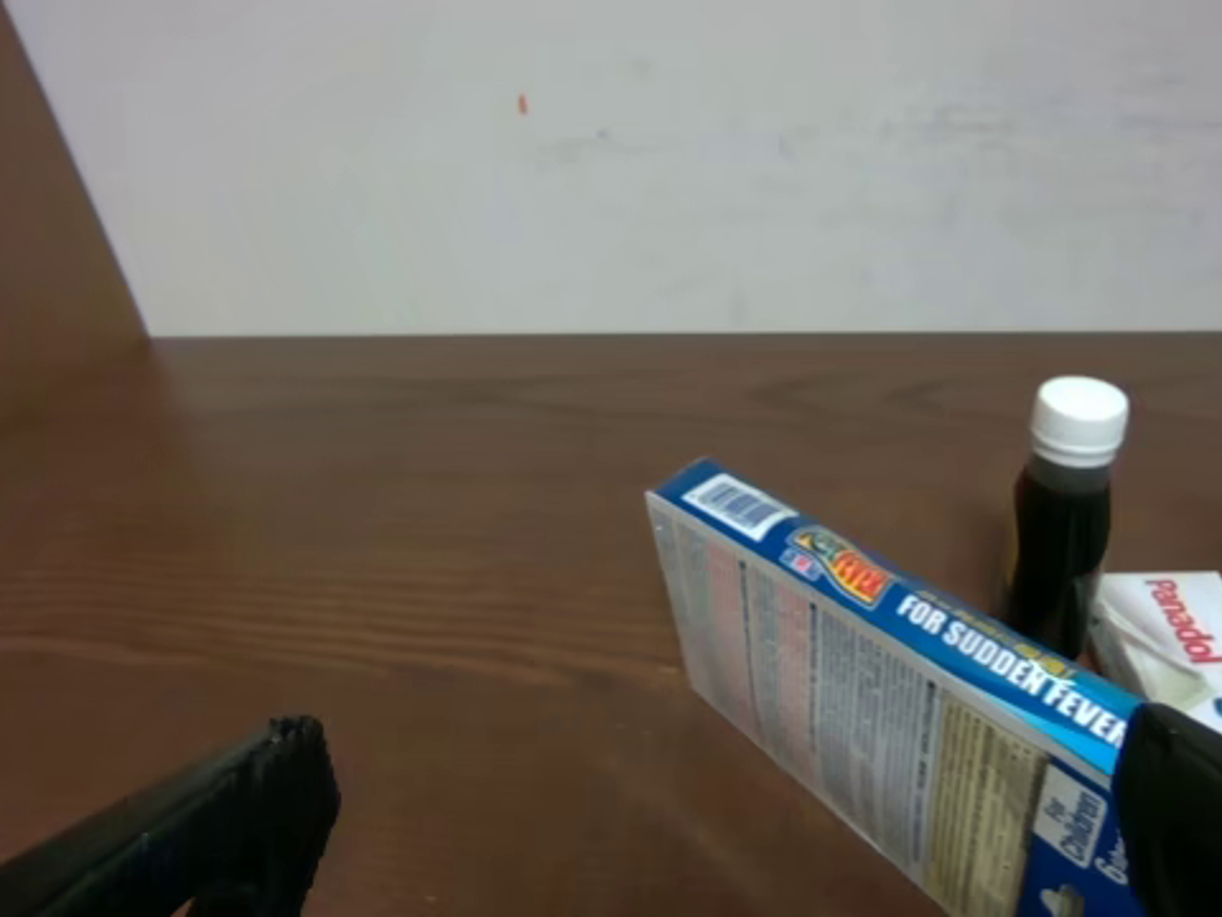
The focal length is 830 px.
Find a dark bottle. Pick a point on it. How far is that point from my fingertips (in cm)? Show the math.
Where the fingertips would meet: at (695, 752), depth: about 9.5 cm
Dark bottle: at (1080, 416), depth: about 27.2 cm
Ahead = object depth - fingertip depth = 27.2 - 9.5 = 17.7 cm
Right of the fingertips: about 12.5 cm
Down from the fingertips: about -4.8 cm
Total distance = sqrt(ahead^2 + right^2 + down^2) = sqrt(17.7^2 + 12.5^2 + (-4.8)^2) = 22.2 cm
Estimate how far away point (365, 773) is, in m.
0.30
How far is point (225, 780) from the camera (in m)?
0.08
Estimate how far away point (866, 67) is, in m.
0.51
